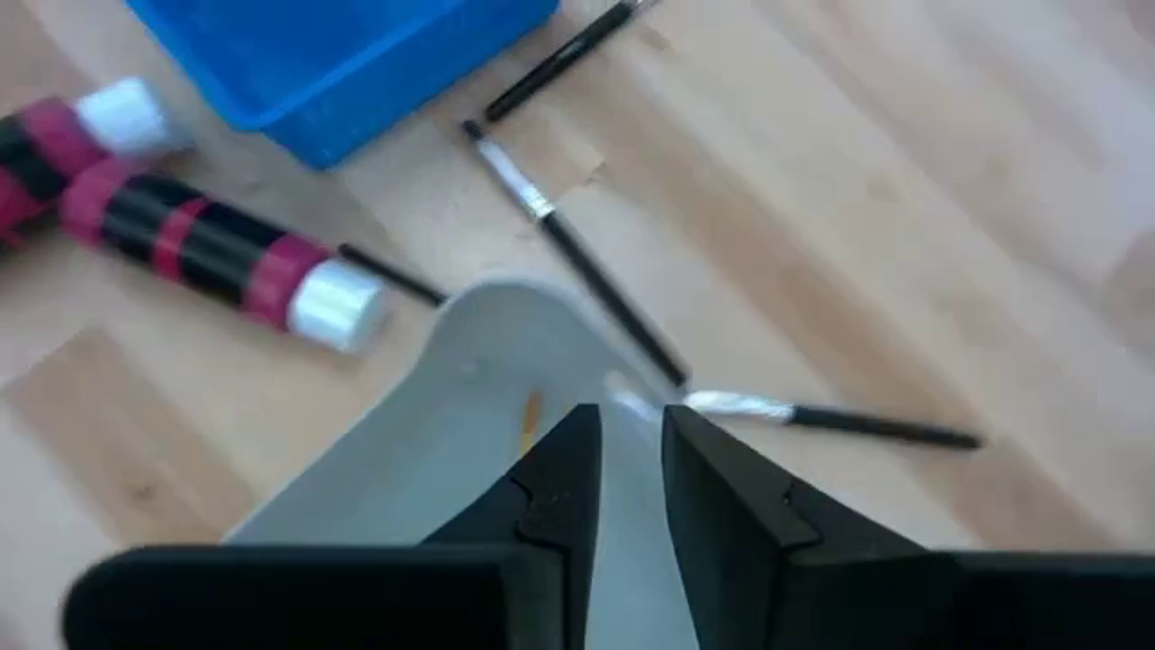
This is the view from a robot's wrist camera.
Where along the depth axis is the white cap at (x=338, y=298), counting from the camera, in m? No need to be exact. about 0.19 metres
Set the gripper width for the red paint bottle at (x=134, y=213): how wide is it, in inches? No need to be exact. about 1 inch
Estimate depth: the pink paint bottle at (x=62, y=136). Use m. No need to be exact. about 0.19 metres
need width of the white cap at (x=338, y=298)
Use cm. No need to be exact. about 3 centimetres
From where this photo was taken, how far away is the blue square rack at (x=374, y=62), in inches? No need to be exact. about 7 inches
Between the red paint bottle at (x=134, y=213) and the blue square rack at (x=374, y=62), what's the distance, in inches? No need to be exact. about 4 inches
